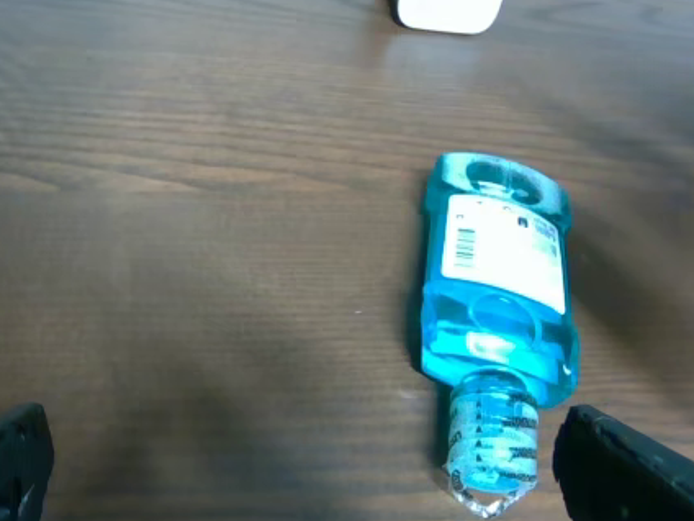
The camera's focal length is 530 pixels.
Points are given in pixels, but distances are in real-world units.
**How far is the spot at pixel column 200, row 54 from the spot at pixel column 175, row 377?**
24.6 cm

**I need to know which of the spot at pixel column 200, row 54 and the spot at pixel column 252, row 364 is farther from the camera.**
the spot at pixel column 200, row 54

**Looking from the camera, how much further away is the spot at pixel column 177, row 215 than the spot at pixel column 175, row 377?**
5.4 cm

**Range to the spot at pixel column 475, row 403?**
20.7 cm

